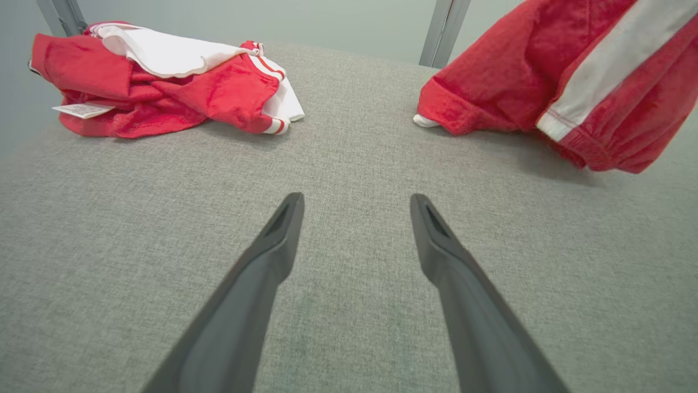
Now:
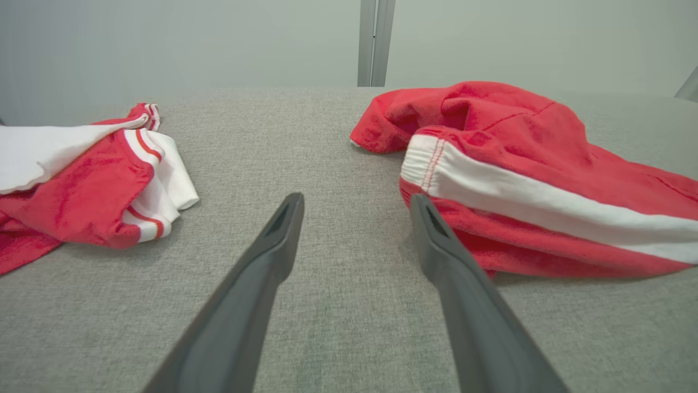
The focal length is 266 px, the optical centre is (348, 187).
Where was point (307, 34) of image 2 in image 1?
[382, 14]
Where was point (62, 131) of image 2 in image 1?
[207, 43]
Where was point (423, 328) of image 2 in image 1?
[469, 232]
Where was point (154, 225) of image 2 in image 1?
[279, 121]
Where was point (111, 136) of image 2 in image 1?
[241, 56]
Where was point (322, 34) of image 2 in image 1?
[395, 16]
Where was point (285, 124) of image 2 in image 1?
[366, 80]
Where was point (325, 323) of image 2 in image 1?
[397, 212]
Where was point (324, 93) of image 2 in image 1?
[397, 64]
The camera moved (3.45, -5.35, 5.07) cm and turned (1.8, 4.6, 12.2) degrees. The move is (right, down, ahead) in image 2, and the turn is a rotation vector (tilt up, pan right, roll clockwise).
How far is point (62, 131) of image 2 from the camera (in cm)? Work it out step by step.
Match in image 1: (207, 43)
Lens distortion: too large to triangulate
Depth by eye ≈ 18.6 cm
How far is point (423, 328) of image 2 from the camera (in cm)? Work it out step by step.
Match in image 1: (469, 232)
Lens distortion: small
Corrected for the turn = (469, 232) rotated by (-1.8, -4.6, -12.2) degrees = (452, 215)
Disparity in y = 215 - 328 = -113 px
Pixels from centre = 215 - 187 = 28 px
Depth = (focal length × move down - pixels from centre × move ahead) / disparity = (266 × (-5.35) - 28 × 5.07) / (-113) = (-1423.1 - 141.96) / (-113) = -1565.06 / (-113) = 13.9 cm
